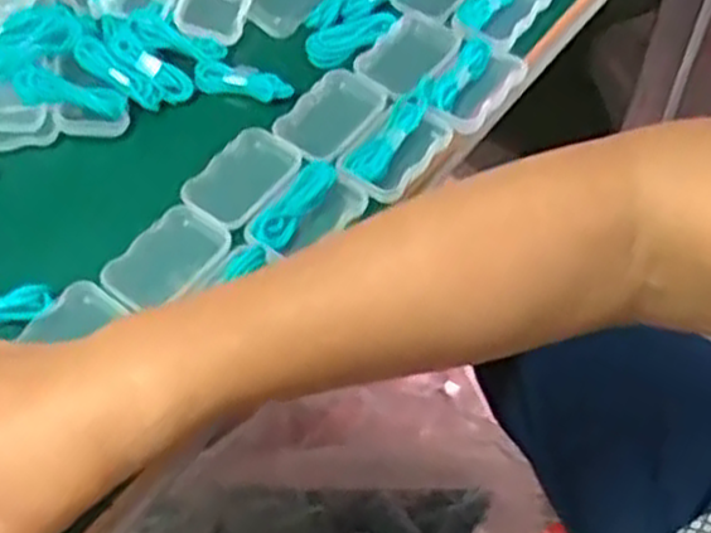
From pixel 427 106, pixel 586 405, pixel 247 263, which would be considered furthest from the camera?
pixel 586 405

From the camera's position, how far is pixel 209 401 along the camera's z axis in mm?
317

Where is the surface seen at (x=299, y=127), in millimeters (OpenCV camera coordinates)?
(-29, -72, 492)

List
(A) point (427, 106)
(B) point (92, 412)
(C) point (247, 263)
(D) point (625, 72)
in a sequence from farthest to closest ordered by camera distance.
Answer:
1. (D) point (625, 72)
2. (A) point (427, 106)
3. (C) point (247, 263)
4. (B) point (92, 412)

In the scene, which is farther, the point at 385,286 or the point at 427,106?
the point at 427,106

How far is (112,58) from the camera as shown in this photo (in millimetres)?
488

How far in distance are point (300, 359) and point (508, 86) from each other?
223 mm

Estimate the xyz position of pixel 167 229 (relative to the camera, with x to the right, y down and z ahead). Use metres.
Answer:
(-0.087, -0.017, 0.441)

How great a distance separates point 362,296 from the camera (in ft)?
1.038

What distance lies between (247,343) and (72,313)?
0.463 feet

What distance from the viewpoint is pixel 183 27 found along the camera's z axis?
51.1 cm

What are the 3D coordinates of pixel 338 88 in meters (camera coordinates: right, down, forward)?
(-0.009, -0.093, 0.498)

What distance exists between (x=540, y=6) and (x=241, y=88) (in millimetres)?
172

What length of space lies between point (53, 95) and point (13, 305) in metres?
0.114

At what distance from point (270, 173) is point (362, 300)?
171mm

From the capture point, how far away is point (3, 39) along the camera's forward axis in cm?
49.1

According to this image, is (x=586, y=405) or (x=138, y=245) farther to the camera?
(x=586, y=405)

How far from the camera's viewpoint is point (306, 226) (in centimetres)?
45.4

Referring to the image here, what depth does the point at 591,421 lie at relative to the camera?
58.2cm

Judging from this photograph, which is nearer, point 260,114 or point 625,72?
point 260,114

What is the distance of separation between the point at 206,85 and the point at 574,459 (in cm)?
32.1

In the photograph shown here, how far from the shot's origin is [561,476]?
61.4cm

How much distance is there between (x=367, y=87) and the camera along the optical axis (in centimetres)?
49.2
